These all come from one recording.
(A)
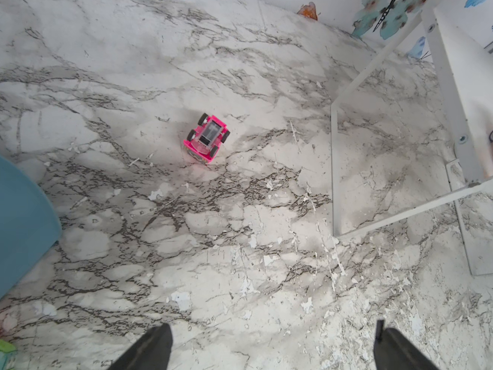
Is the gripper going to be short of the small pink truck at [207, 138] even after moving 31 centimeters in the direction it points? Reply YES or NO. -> NO
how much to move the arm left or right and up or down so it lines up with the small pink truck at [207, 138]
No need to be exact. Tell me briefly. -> 6 centimeters to the left and 2 centimeters up, then it's aligned.
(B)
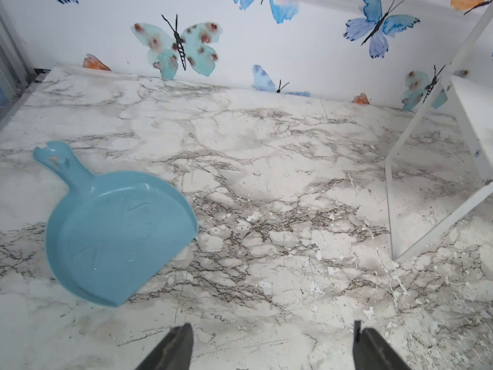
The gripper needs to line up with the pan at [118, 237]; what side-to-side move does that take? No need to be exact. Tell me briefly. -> From here, 17 centimeters to the left.
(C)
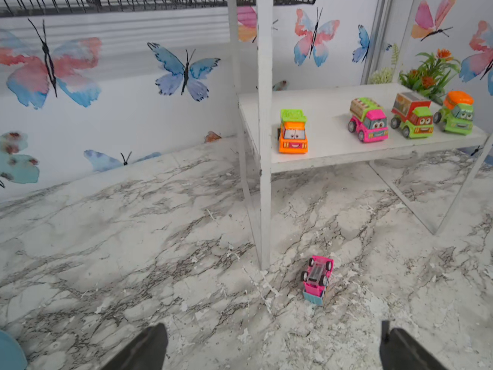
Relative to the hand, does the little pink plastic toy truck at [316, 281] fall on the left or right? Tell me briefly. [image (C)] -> I'd say right.
